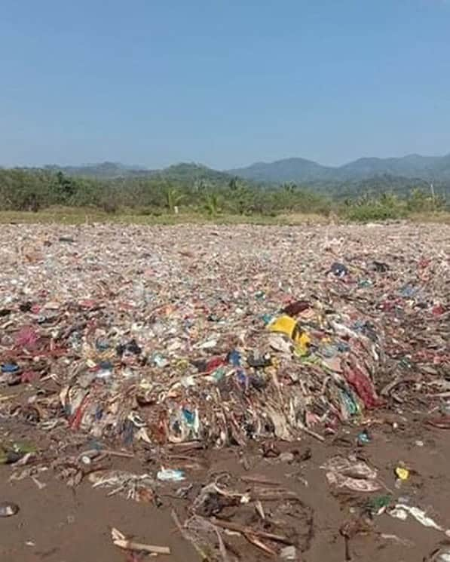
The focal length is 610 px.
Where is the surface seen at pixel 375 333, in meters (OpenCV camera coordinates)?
(1.67, 0.58, 6.80)

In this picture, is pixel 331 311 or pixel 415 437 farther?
pixel 331 311

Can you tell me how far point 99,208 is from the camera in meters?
31.4

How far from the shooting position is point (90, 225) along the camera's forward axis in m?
19.3

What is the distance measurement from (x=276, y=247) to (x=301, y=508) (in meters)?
10.6

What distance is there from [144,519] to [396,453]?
192 centimetres

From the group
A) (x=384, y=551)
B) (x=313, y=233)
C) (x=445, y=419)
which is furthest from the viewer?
(x=313, y=233)

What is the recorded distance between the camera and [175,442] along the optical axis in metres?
4.58

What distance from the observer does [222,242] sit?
49.5ft

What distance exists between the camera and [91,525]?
361 cm

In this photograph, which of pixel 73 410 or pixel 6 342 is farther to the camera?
pixel 6 342

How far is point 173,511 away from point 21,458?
1.34m

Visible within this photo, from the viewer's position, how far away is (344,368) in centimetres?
551

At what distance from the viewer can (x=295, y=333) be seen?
19.3ft

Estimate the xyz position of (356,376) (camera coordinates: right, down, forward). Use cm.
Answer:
(118, 85, 549)

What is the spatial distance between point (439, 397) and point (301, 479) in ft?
6.48

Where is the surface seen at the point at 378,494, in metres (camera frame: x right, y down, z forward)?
(0.98, 1.36, 3.93)

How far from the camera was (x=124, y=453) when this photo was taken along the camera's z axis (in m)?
4.42

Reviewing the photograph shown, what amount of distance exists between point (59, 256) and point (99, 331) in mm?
5271

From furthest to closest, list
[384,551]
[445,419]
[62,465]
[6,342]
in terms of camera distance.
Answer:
1. [6,342]
2. [445,419]
3. [62,465]
4. [384,551]

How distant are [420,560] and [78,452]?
7.98ft

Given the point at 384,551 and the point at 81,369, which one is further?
the point at 81,369

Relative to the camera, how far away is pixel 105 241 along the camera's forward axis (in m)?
14.4
